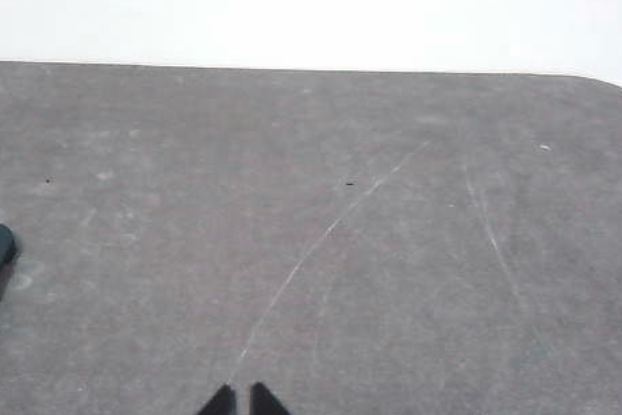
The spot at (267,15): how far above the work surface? It's 5.8 cm up.
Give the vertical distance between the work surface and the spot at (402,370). It's 0.0 cm up.
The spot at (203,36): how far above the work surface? It's 3.5 cm up.
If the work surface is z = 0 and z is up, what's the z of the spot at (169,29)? It's 4.0 cm up.
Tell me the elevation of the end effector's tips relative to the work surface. The drop is 11.3 cm.
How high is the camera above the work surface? It's 20.7 cm up.
